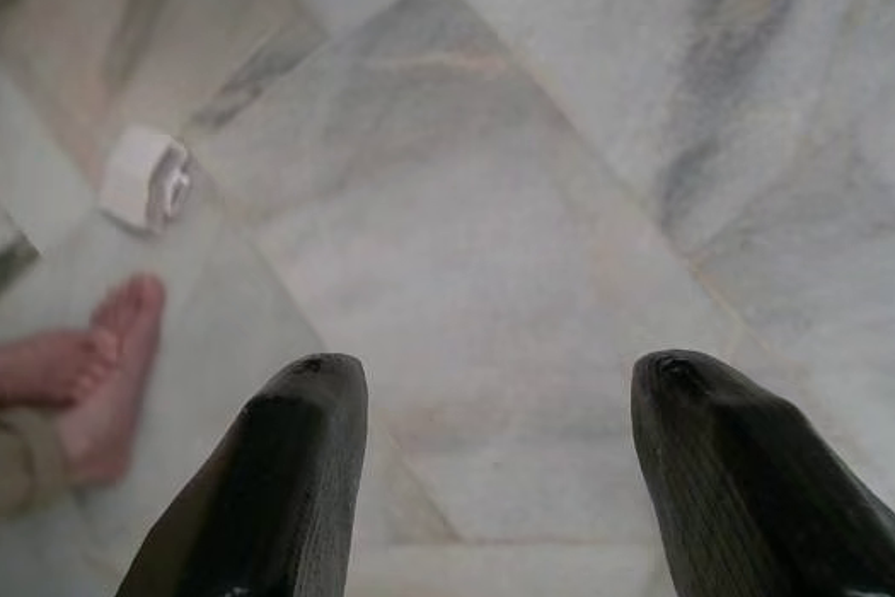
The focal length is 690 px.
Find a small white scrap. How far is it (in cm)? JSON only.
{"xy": [145, 181], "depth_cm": 74.0}
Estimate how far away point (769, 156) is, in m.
0.594
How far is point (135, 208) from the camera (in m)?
0.748
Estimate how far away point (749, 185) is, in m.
0.597
